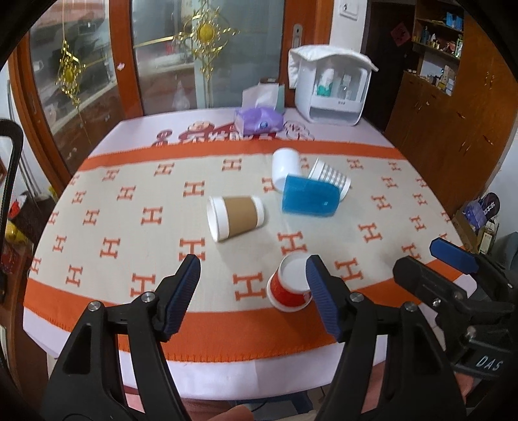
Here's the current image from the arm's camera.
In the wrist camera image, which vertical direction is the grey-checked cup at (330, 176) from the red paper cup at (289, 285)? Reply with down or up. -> up
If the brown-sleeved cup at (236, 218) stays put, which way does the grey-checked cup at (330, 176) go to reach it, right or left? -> left
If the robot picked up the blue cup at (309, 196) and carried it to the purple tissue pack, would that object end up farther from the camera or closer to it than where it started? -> farther
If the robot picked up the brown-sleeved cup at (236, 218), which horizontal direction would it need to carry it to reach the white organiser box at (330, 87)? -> right
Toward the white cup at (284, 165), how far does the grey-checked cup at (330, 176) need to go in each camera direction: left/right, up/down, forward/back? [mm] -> left: 92 mm; up: 26 mm; forward: 29 mm
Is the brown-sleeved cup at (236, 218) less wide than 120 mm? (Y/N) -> Y
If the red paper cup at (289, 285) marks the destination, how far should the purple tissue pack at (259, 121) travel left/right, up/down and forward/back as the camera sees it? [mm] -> right: 27 mm; down: 353 mm; back: 359 mm
